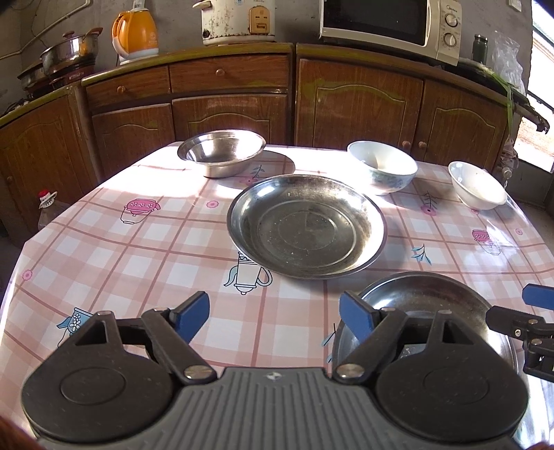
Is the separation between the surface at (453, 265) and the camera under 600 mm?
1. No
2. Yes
2
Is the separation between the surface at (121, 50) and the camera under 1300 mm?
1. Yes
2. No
1
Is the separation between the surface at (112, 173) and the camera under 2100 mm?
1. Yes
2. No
1
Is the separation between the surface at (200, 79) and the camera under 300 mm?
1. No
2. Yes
1
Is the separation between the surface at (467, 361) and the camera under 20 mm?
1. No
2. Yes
1
